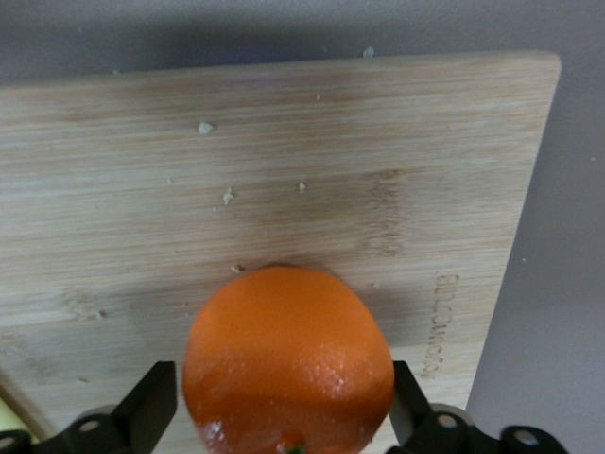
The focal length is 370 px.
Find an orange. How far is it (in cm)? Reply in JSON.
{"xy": [288, 366], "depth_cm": 10.7}
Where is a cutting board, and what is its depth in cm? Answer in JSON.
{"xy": [379, 172], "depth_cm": 12.8}
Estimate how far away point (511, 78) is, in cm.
11.5
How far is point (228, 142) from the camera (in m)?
0.119
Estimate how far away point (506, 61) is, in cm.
11.3
